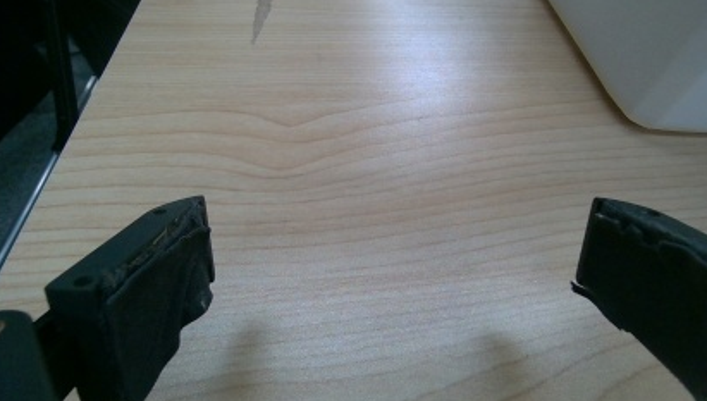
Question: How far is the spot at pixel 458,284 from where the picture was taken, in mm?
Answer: Roughly 123 mm.

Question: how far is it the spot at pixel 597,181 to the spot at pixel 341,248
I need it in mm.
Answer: Roughly 110 mm.

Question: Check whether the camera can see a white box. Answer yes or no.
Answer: Yes.

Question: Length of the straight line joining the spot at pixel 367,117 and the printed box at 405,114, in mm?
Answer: Can't see any printed box.

